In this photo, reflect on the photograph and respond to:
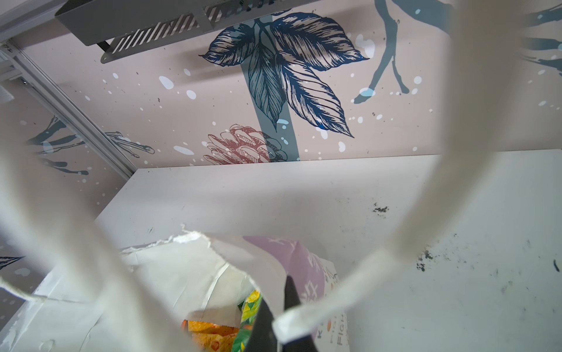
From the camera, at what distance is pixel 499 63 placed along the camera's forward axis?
12.14 inches

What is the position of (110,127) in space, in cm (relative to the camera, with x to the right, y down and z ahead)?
(-53.2, -13.5, 61.4)

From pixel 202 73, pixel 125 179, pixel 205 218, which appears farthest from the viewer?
pixel 125 179

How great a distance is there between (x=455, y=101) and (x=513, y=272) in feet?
0.899

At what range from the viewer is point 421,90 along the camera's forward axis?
37.9 centimetres

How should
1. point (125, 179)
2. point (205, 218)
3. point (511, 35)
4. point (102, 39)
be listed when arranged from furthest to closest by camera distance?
point (125, 179)
point (205, 218)
point (511, 35)
point (102, 39)

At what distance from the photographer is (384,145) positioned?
473mm

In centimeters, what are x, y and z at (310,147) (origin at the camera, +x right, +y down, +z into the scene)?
(8.0, -6.3, 52.0)

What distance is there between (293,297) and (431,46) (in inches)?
17.03

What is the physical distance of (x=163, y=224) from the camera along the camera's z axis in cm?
50.4

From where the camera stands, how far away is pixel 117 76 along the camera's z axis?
0.488 meters

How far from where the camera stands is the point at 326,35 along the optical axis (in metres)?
0.350

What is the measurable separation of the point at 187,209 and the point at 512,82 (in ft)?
2.255

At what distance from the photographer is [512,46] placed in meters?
0.290

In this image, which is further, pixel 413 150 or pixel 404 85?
pixel 413 150

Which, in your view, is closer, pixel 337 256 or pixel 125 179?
pixel 337 256

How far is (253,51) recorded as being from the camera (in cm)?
39.4

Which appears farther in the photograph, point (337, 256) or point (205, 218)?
point (205, 218)

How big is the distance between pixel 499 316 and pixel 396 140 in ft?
1.043

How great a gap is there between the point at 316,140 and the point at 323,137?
0.055ft

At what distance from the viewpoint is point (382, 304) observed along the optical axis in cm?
29.1

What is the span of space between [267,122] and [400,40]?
301 mm

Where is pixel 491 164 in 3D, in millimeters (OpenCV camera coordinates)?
(416, -17, 386)
